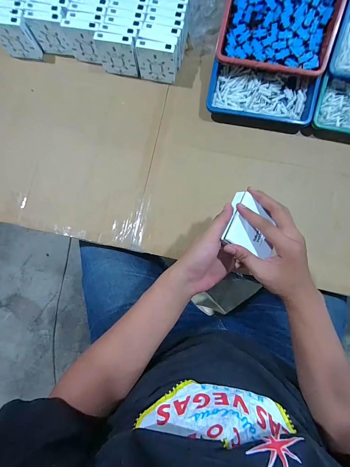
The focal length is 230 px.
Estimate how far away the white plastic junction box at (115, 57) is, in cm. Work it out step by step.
Edge pixels: (115, 33), (115, 74)
Real size: about 9.5 cm
Size in pixels = 74 - 33 = 41 px
Depth = focal length * real size / size in pixels = 230 * 9.5 / 41 = 53.3 cm
